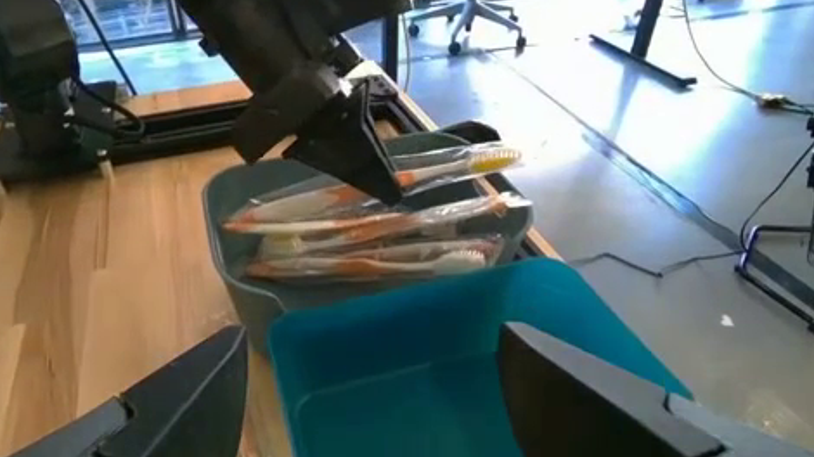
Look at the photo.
I need to line up with the grey bin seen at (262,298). How far sideways?
A: 4.9 cm to the left
B: 4.9 cm to the right
Answer:
A
Determine if the end effector, advanced 10 cm along its pointing direction, would still be short of the grey bin.
A: No
B: Yes
Answer:
B
